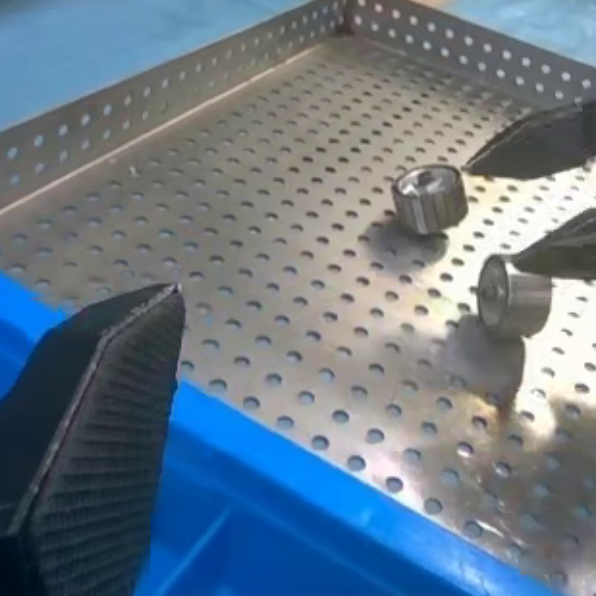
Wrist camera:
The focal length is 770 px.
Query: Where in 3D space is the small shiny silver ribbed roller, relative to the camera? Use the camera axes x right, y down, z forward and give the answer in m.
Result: (0.048, -0.023, 0.376)
